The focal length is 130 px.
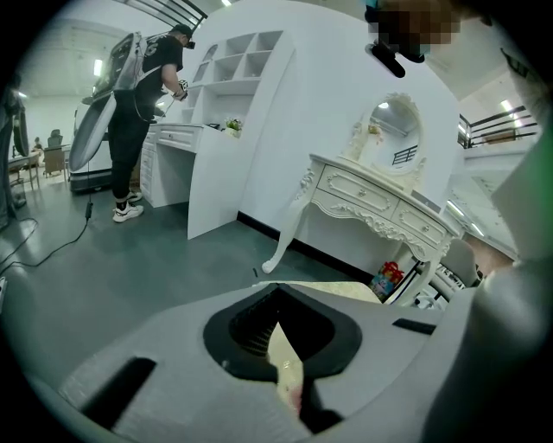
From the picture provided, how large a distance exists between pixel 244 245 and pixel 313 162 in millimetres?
785

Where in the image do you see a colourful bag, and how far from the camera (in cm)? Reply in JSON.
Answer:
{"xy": [389, 279], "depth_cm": 74.3}

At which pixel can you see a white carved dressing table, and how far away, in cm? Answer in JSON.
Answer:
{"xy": [380, 204], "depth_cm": 51.8}

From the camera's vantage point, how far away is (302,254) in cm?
116.3

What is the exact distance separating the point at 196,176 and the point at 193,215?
27.4 centimetres

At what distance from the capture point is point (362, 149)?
74.7 cm

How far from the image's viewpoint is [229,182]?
99.6 cm

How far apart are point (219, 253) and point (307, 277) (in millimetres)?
664

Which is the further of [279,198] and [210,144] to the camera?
[279,198]

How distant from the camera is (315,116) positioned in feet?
2.828

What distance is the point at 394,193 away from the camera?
1.565ft

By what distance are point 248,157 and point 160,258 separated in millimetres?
1006

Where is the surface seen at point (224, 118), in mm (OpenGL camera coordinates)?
(-560, 1083, -1144)

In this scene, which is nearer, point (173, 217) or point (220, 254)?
point (220, 254)

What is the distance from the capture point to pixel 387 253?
2.997 ft

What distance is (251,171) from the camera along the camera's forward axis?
3.841 ft

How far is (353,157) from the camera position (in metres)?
0.813

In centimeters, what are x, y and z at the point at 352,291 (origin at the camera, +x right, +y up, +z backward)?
(20.1, -19.1, -28.5)

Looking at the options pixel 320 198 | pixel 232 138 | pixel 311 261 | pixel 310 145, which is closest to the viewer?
pixel 320 198

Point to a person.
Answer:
(143, 112)
